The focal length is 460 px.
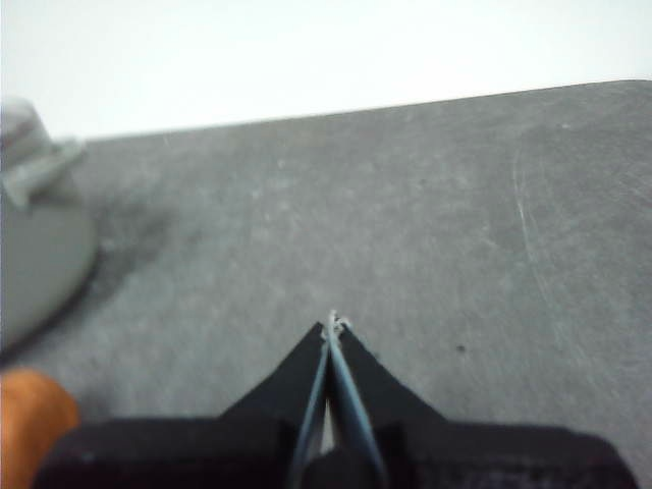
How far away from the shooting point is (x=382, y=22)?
0.66 m

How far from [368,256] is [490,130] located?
0.30 meters

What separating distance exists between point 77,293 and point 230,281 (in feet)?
0.43

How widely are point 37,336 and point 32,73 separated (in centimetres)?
55.9

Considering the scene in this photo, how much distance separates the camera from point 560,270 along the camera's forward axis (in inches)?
13.26

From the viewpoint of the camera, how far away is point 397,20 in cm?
65.2

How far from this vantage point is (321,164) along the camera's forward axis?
564 millimetres

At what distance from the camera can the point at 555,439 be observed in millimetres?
57

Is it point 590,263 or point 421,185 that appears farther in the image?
point 421,185

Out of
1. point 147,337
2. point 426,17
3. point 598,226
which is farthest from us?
point 426,17

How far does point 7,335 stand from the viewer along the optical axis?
312mm

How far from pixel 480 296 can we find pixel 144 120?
641 millimetres

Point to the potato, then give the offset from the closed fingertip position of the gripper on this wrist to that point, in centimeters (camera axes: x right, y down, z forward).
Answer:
(32,422), offset (-15.1, 6.4, 9.6)

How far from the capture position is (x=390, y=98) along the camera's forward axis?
71.2 cm

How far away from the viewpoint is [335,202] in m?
0.47

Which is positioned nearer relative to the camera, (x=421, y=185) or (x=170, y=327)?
(x=170, y=327)

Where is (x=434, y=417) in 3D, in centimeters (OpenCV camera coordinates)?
(1.8, 3.2, 8.3)

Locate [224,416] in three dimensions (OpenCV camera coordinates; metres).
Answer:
(-0.019, 0.030, 0.080)
